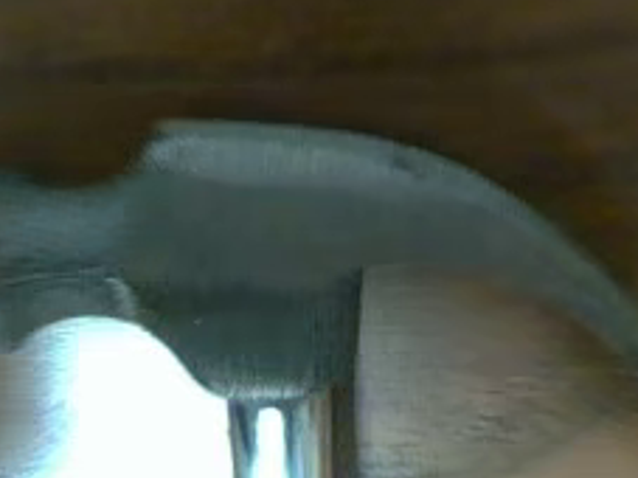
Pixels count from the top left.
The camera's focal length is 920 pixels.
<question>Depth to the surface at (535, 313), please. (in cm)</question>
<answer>9.1</answer>
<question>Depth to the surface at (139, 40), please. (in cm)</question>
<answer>8.1</answer>
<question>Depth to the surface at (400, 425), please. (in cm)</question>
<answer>9.6</answer>
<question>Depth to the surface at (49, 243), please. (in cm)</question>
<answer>7.4</answer>
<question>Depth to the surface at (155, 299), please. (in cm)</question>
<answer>7.4</answer>
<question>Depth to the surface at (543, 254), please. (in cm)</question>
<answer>8.5</answer>
